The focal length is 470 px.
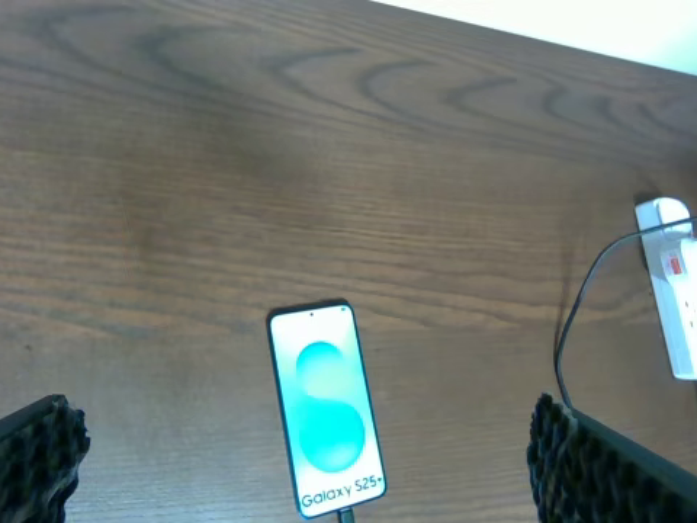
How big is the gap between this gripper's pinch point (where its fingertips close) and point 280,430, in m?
0.291

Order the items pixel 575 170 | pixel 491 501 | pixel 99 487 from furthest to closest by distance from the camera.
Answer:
pixel 575 170
pixel 491 501
pixel 99 487

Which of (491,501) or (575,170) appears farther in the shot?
(575,170)

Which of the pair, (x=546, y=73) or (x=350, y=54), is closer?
(x=350, y=54)

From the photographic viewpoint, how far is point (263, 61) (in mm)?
436

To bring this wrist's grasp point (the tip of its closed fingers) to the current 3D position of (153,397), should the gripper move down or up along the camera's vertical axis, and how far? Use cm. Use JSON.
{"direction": "down", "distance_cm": 6.5}

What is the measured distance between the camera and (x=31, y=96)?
0.347 metres

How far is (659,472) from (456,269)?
40.2 cm

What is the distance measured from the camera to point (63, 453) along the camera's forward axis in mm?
89

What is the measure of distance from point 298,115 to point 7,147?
239mm

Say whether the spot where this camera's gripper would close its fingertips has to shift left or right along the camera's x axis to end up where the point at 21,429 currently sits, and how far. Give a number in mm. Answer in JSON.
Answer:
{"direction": "left", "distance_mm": 47}

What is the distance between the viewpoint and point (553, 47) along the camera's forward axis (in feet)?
1.994

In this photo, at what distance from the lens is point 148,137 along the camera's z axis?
1.235 ft

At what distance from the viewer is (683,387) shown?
55.0 centimetres

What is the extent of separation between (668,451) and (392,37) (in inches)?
20.68

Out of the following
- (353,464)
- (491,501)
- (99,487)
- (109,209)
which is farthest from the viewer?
(491,501)

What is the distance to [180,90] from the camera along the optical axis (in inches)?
15.62

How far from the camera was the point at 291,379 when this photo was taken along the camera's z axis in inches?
14.59

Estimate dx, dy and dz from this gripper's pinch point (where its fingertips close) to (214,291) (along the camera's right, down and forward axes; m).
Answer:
(-0.099, -0.010, 0.274)

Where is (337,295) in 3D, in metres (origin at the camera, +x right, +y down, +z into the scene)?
(-0.010, 0.029, 0.411)

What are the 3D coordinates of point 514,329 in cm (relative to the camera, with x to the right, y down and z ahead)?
(16.2, 6.6, 47.8)

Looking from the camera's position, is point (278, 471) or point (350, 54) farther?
point (350, 54)

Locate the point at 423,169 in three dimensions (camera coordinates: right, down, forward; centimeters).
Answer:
(7.4, -9.2, 48.1)

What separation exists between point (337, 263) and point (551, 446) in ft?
1.079

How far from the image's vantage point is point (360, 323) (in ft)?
1.356

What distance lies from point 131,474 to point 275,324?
14.7 centimetres

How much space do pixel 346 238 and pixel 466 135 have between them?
0.631 ft
